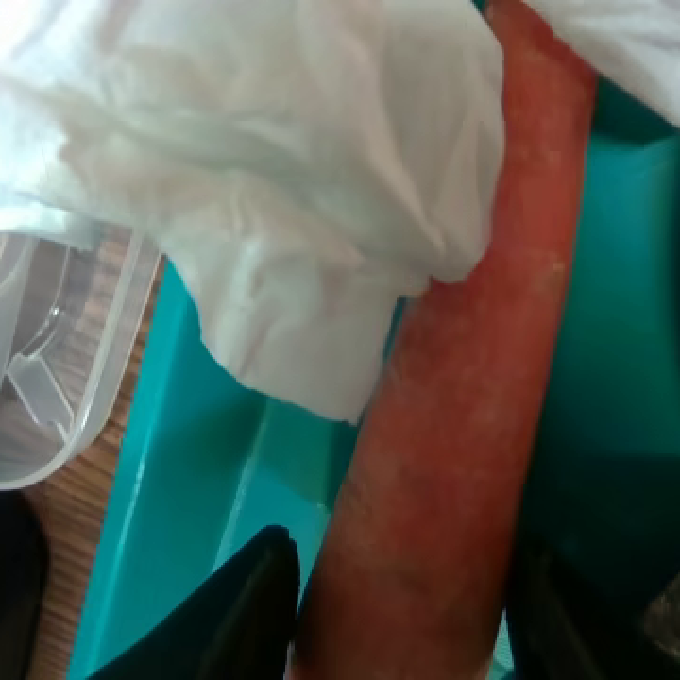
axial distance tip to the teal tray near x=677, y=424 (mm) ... 6
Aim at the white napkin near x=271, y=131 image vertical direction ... up
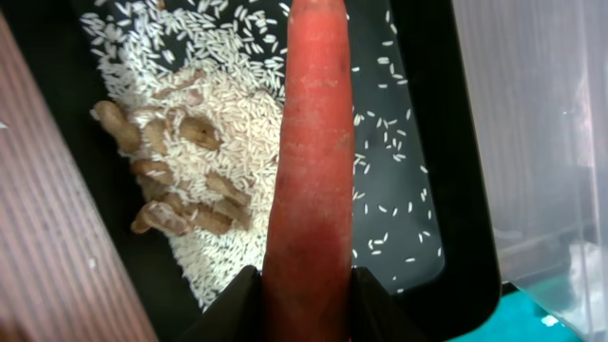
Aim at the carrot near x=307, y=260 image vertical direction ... up
